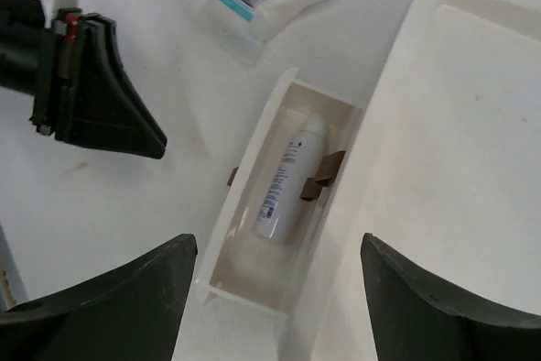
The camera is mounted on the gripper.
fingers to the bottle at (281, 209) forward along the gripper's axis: 16.0 cm
